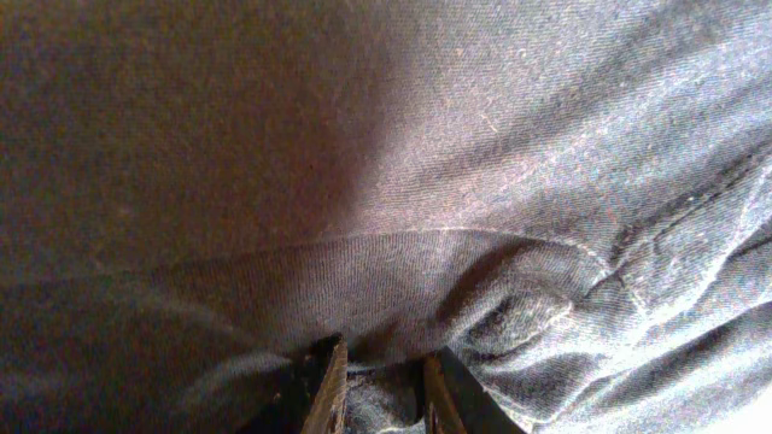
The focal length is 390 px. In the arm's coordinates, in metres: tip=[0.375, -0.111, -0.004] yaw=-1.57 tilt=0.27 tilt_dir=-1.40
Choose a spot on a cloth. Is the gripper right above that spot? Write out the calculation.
Cloth: at (414, 175)
Where the gripper would land: (383, 356)
Offset right in the image ~ 0.004 m
Offset up in the image ~ 0.048 m
Image right, in the arm's axes = (cos(yaw), sin(yaw)) = (cos(-1.57), sin(-1.57)) = (0.001, -1.000)
Image up, in the arm's axes = (-sin(yaw), cos(yaw)) = (1.000, 0.001)
Move = offset right * image right + offset up * image up = 0.004 * (0.001, -1.000) + 0.048 * (1.000, 0.001) = (0.048, -0.004) m
Goal = tip + move = (0.375, -0.111) + (0.048, -0.004) = (0.423, -0.115) m
Length of the move = sqrt(0.048**2 + (-0.004)**2) = 0.048 m
Lined up (within 0.02 m)? 0.048 >= 0.02, so no
